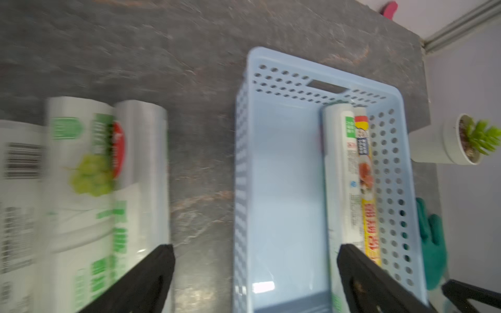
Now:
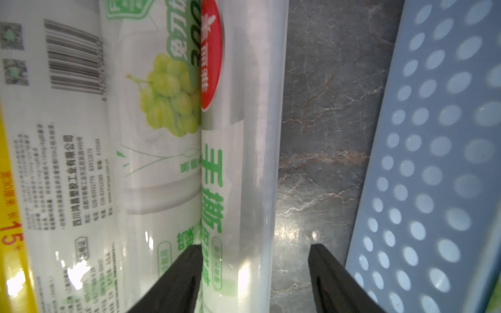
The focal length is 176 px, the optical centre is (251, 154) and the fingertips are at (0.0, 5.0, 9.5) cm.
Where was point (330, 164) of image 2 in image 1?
[211, 201]
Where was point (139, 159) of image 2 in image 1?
[66, 213]
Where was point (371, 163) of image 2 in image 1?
[235, 196]
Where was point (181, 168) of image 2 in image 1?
[97, 216]
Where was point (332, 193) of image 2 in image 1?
[216, 219]
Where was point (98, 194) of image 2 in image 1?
[26, 247]
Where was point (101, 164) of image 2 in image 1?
[32, 225]
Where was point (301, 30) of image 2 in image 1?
[182, 127]
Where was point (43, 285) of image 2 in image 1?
out of view
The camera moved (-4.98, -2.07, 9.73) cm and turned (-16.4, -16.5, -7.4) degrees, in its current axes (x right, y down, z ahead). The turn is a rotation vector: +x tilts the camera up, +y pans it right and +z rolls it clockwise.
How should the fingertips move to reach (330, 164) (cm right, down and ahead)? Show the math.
Match in image 1: (211, 201)
Lens distortion: small
Without the rotation = (211, 201) rotated by (16.4, 16.5, 7.4) degrees = (261, 147)
Disparity in x = 261 − 330 = -69 px
Pixels from centre = 261 − 251 = 10 px
Depth = (focal length × move right − pixels from centre × move ahead) / disparity = (176 × (-4.98) − 10 × 9.73) / (-69) = (-876.48 − 97.3) / (-69) = -973.78 / (-69) = 14.1 cm
Right of the camera = (x − centre x) × depth / focal length = (330 − 251) × 14.1 / 176 = 6.3 cm
Down from the camera = (y − centre y) × depth / focal length = (164 − 154) × 14.1 / 176 = 0.8 cm
Offset = (right, down, depth) − fingertips = (6.3, 0.8, 14.1) − (0.0, 5.0, 9.5) = (6.3, -4.2, 4.6) cm
Between the fingers? no
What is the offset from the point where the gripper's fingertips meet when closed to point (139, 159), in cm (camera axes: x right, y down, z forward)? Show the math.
Match in image 1: (66, 213)
Lens distortion: small, but non-square pixels can throw off triangulation
Depth by eye ≈ 8.5 cm
Right of the camera = (x − centre x) × depth / focal length = (139 − 251) × 8.5 / 176 = -5.4 cm
Down from the camera = (y − centre y) × depth / focal length = (159 − 154) × 8.5 / 176 = 0.2 cm
Offset = (right, down, depth) − fingertips = (-5.4, 0.2, 8.5) − (0.0, 5.0, 9.5) = (-5.4, -4.8, -1.0) cm
Between the fingers? no
